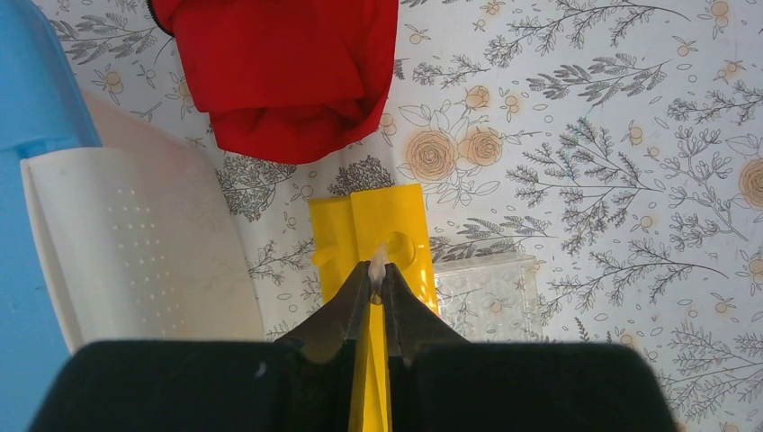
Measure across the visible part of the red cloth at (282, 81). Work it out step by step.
Physical size ≈ 13.8 cm
Edge pixels: (187, 81), (390, 81)
Apparent size = 390 - 187 = 203 px
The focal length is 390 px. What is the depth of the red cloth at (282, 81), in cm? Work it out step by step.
Distance from the camera = focal length · physical size / apparent size = 390 · 13.8 / 203 = 26.5 cm
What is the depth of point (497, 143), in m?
0.298
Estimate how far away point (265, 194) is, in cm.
29.8
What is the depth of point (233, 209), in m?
0.298
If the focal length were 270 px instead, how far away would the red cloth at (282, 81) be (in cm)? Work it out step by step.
Distance from the camera = focal length · physical size / apparent size = 270 · 13.8 / 203 = 18.4 cm
